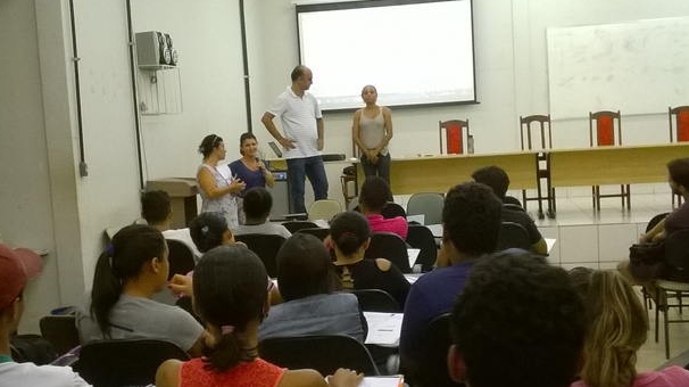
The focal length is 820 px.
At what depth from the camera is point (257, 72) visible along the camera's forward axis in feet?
34.4

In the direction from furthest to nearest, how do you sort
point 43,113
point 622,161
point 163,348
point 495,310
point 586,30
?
point 586,30, point 622,161, point 43,113, point 163,348, point 495,310

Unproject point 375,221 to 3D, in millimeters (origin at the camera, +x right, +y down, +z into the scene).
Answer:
(172, 154, 4480)

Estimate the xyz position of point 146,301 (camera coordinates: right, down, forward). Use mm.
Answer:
(-640, 347, 2626)

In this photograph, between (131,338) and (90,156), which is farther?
(90,156)

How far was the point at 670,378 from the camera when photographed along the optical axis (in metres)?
1.82

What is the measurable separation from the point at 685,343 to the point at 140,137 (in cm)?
440

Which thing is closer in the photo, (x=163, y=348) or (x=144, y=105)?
(x=163, y=348)

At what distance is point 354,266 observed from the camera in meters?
3.30

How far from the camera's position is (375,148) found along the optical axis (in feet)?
27.8

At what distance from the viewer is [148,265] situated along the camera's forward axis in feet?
8.62

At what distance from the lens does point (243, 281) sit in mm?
1846

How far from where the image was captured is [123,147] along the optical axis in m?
6.44

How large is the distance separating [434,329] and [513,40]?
8.34 meters

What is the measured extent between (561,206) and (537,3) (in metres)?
2.61

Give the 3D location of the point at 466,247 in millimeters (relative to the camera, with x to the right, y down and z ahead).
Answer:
(404, 179, 2685)

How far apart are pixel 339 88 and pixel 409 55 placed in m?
0.98

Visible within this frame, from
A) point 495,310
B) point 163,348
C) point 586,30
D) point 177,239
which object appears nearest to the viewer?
point 495,310

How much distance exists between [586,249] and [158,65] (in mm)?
3992

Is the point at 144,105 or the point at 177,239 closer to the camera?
the point at 177,239

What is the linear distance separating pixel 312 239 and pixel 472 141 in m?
7.04

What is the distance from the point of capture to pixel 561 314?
1.02 metres

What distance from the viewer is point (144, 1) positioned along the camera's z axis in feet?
23.3
